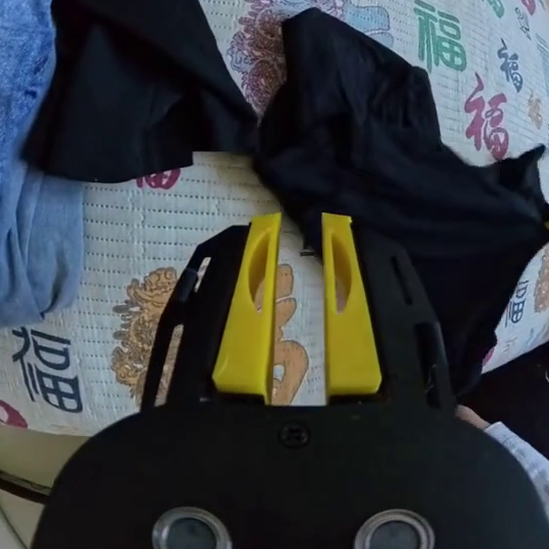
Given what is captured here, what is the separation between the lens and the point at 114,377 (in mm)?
244

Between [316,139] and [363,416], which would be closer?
[363,416]

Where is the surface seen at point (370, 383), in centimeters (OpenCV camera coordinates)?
(2.3, 2.7, 6.6)

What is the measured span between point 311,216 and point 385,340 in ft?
0.59

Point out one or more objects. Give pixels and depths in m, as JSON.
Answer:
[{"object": "black t-shirt", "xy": [379, 138], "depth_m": 0.226}]

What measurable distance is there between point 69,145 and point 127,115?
43mm

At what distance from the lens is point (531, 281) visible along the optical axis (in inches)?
16.42

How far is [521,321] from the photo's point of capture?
0.44 m

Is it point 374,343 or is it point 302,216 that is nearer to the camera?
point 374,343

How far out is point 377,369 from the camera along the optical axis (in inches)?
2.70

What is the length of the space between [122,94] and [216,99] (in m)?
0.07

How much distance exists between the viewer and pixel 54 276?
18.9cm

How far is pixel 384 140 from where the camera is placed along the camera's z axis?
8.99 inches

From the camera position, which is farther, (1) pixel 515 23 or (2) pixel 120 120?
(1) pixel 515 23

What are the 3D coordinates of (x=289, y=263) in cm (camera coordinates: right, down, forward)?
(1.3, -1.0, 26.2)

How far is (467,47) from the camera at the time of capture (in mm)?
242

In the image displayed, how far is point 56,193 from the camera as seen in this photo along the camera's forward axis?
17.1 centimetres

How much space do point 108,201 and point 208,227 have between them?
86 mm
